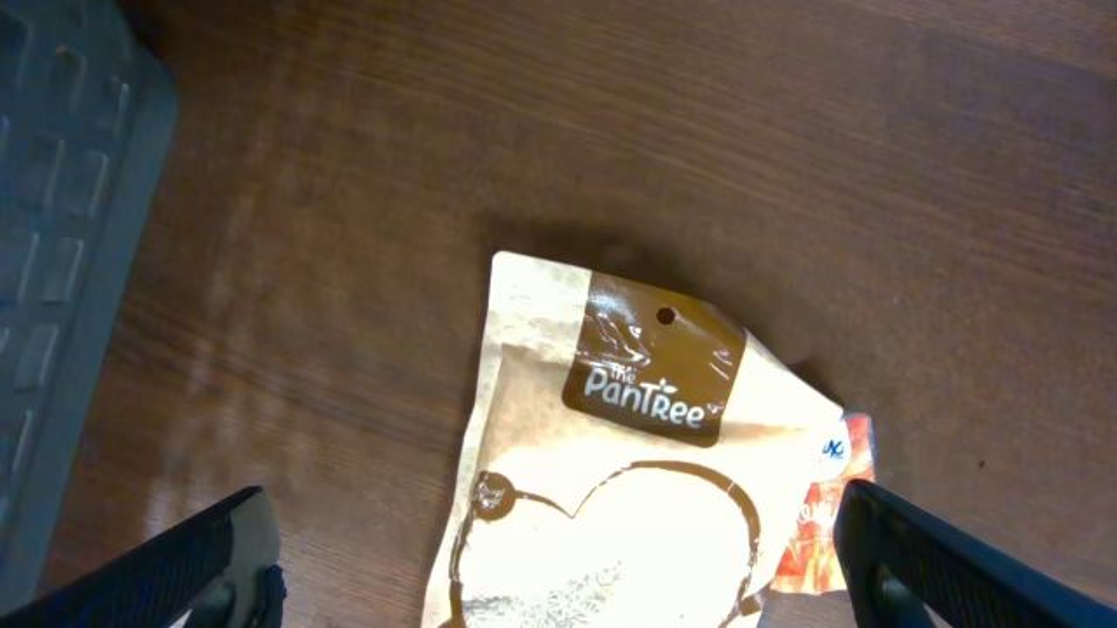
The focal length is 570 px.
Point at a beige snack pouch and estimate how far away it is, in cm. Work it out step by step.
Location: (637, 468)
Endpoints: (464, 439), (798, 507)
Size in the image = √((798 - 464)² + (507 - 439)²) = 341 px
True size ≈ 15.1 cm
Distance from the camera = focal length · true size / size in the image = 570 · 15.1 / 341 = 25.2 cm
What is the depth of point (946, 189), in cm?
27.0
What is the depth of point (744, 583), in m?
0.249
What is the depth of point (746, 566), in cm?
24.7
